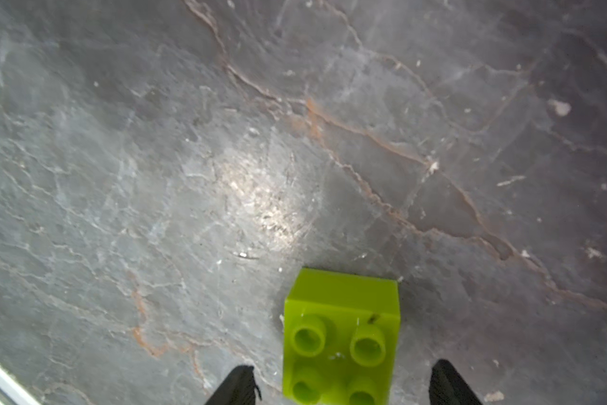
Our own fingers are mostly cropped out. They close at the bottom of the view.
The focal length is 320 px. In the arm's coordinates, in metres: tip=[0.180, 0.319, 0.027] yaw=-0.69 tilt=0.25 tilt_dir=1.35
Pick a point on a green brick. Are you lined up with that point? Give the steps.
Green brick: at (341, 332)
Where the gripper would land: (341, 392)
Offset right in the image: about 0.001 m
Offset up in the image: about 0.021 m
Image right, in the arm's axes = (cos(yaw), sin(yaw)) = (cos(-0.69), sin(-0.69)) = (0.771, -0.637)
Image up, in the arm's axes = (-sin(yaw), cos(yaw)) = (0.637, 0.771)
Move = offset right * image right + offset up * image up = 0.001 * (0.771, -0.637) + 0.021 * (0.637, 0.771) = (0.014, 0.016) m
Target = tip + move = (0.180, 0.319) + (0.014, 0.016) = (0.194, 0.335) m
Distance to move = sqrt(0.014^2 + 0.016^2) = 0.021 m
Lined up (within 0.02 m)? 0.021 >= 0.02, so no
